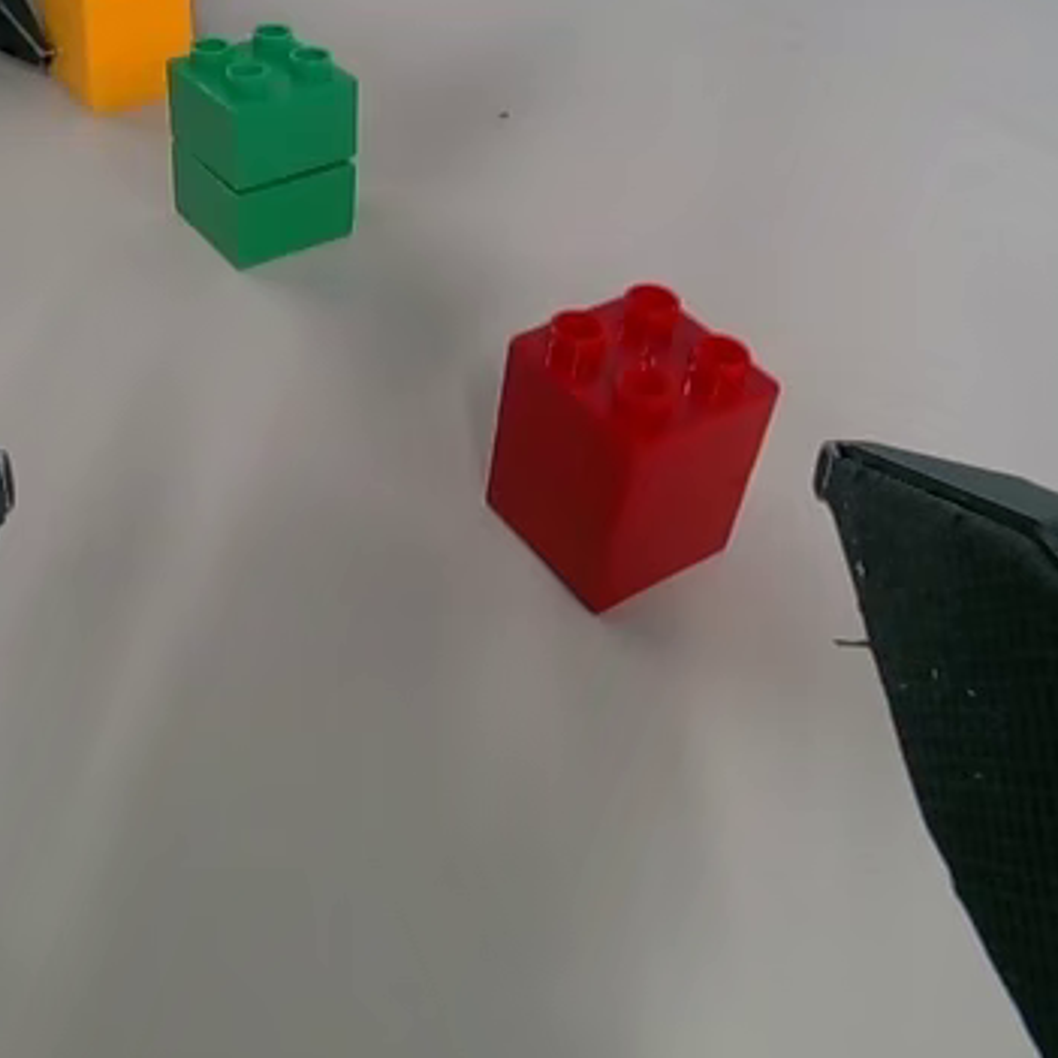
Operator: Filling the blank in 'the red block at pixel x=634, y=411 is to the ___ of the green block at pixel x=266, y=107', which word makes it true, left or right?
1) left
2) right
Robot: 2)
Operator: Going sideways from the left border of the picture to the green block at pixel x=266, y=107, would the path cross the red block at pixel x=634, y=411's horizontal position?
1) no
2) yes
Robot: 1)
